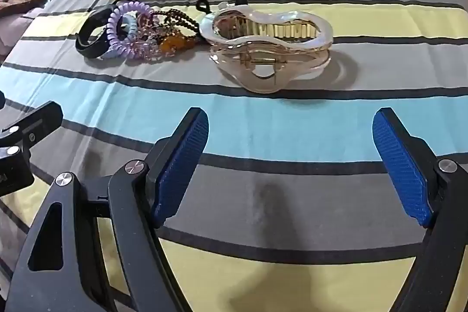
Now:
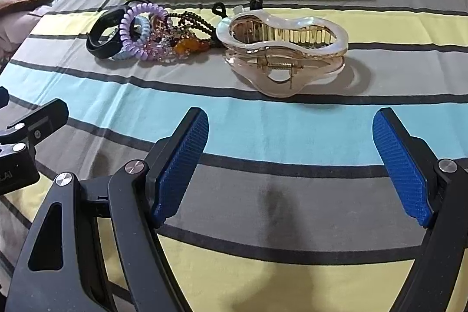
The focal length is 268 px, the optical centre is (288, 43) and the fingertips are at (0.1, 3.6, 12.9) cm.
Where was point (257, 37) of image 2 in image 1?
[241, 32]
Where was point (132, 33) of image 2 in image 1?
[119, 32]
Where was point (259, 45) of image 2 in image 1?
[241, 40]
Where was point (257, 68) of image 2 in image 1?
[240, 64]
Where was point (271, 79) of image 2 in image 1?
[255, 75]
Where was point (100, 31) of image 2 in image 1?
[89, 31]
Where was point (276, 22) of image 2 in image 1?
[259, 17]
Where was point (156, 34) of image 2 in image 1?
[143, 32]
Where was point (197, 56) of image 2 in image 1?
[183, 53]
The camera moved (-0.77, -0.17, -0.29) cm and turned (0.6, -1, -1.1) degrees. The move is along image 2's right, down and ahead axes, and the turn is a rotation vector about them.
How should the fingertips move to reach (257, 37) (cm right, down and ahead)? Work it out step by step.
In image 1: (241, 32)
Lens distortion: small
Without the rotation = (241, 32) rotated by (-0.6, 1, 1.1) degrees = (246, 34)
Disparity in x = 246 - 257 = -11 px
Pixels from centre = 246 - 288 = -42 px
Depth = (focal length * move right - pixels from centre * move ahead) / disparity = (268 * (-0.77) - (-42) * (-0.29)) / (-11) = (-206.36 - 12.18) / (-11) = -218.54 / (-11) = 19.9 cm
Right of the camera = (x - centre x) * depth / focal length = (257 - 288) * 19.9 / 268 = -2.3 cm
Down from the camera = (y - centre y) * depth / focal length = (37 - 43) * 19.9 / 268 = -0.4 cm
Offset = (right, down, depth) - fingertips = (-2.3, -0.4, 19.9) - (0.1, 3.6, 12.9) = (-2.4, -4.0, 7.0) cm
Between the fingers? no
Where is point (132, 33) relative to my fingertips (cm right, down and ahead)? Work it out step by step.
In image 1: (119, 32)
Lens distortion: too large to triangulate
Depth: about 22.0 cm
Right of the camera: about -14.6 cm
Down from the camera: about -0.9 cm
Offset = (right, down, depth) - fingertips = (-14.6, -0.9, 22.0) - (0.1, 3.6, 12.9) = (-14.7, -4.5, 9.1) cm
Between the fingers? no
